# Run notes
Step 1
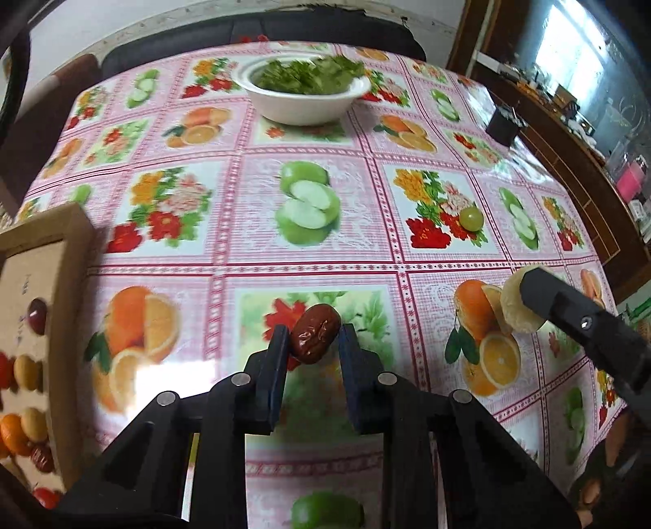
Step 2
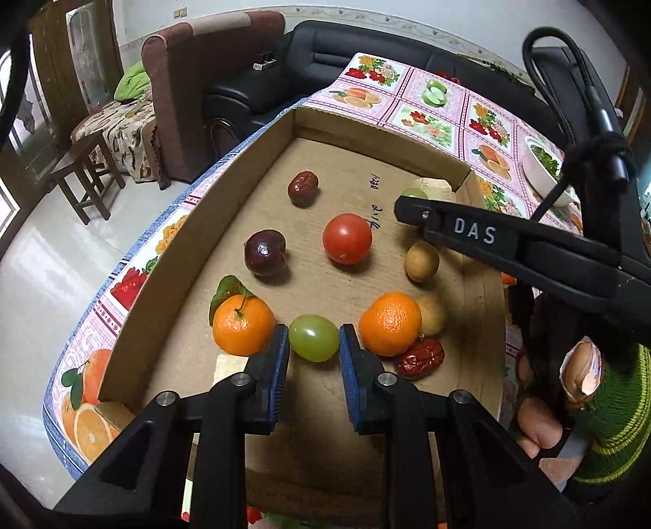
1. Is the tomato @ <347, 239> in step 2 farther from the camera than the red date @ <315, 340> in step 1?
Yes.
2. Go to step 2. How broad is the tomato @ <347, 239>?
About 3.2 centimetres.
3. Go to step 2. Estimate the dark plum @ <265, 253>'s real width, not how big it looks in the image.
About 2.5 centimetres.
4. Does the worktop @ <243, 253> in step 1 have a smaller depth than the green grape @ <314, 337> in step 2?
No.
